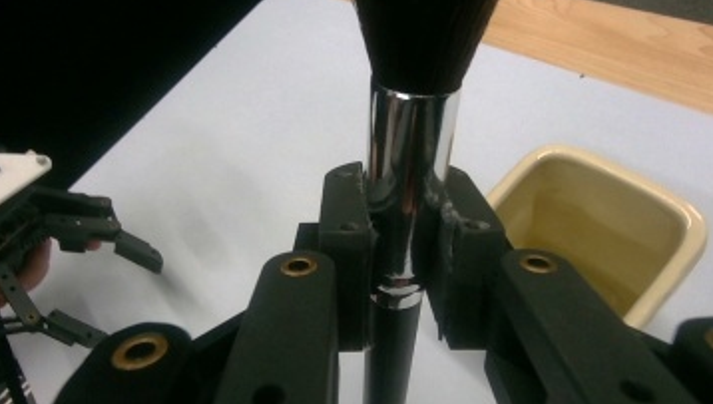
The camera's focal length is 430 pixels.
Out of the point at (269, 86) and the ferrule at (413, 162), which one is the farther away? the point at (269, 86)
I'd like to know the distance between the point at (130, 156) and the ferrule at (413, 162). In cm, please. approx. 49.4 centimetres
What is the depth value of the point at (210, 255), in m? approx. 0.386 metres
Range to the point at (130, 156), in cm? approx. 49.6 centimetres
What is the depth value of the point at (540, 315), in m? approx. 0.062 metres
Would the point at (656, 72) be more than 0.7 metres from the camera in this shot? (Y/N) N
